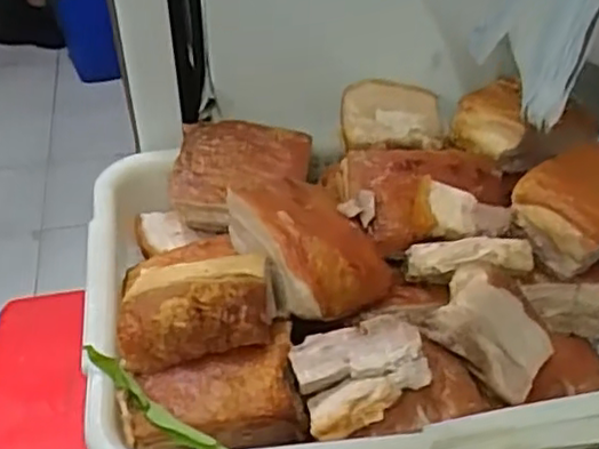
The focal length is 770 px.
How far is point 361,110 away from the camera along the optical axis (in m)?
0.580

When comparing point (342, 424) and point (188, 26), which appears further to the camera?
point (188, 26)

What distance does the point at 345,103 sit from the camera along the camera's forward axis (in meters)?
0.589

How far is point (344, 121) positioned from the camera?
0.590 m

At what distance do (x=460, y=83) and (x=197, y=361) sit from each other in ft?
1.060

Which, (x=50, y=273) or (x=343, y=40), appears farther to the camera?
(x=50, y=273)

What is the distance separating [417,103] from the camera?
0.601 metres

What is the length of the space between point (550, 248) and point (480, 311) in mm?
83

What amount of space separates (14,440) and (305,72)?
0.687 m

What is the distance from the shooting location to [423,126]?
0.597 m

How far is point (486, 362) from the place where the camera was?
1.552 feet

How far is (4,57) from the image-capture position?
2373 millimetres

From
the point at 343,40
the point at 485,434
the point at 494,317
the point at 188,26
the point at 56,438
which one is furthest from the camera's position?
the point at 56,438

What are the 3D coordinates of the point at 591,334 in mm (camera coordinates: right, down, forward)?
(213, 80, 556)

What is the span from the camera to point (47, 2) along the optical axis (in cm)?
218.9

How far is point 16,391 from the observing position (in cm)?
111.2

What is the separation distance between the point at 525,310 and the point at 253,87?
0.350 m

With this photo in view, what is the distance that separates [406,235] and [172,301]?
0.165 m

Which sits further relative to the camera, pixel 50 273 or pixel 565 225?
pixel 50 273

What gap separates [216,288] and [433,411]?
0.146 meters

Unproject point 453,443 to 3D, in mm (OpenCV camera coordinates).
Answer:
(84, 120, 414)

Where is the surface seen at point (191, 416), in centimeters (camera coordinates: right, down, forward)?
(-6.1, 10.9, 43.2)

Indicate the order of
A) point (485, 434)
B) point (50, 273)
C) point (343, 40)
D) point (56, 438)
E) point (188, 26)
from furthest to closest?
1. point (50, 273)
2. point (56, 438)
3. point (343, 40)
4. point (188, 26)
5. point (485, 434)
